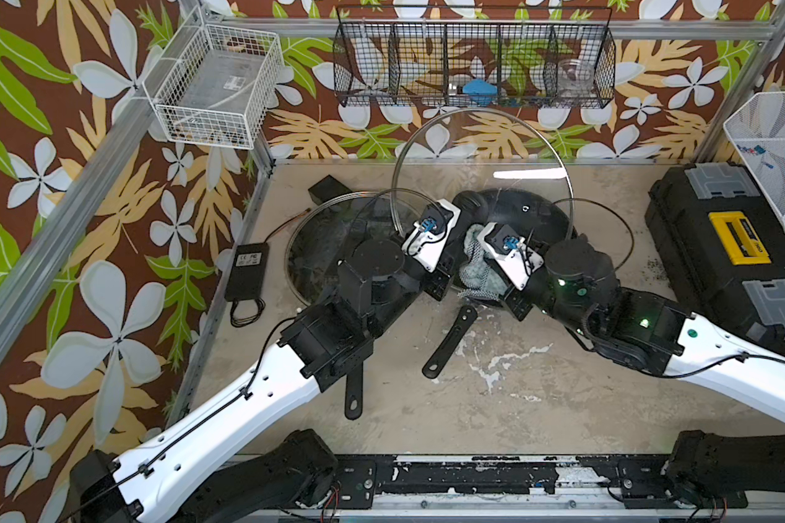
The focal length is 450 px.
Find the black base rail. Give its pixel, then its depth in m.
(509, 480), 0.767 m
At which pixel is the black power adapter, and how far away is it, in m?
(246, 281), 0.998 m
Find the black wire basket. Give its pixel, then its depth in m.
(449, 57), 0.990 m
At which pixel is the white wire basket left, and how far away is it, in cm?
(217, 85), 87.4 cm
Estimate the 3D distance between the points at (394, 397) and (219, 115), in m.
0.593
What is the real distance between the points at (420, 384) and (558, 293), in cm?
45.5
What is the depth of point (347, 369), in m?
0.516
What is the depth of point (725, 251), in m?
0.840
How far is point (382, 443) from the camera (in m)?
0.805
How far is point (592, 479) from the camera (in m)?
0.767
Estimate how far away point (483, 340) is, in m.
0.918
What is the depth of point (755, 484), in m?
0.565
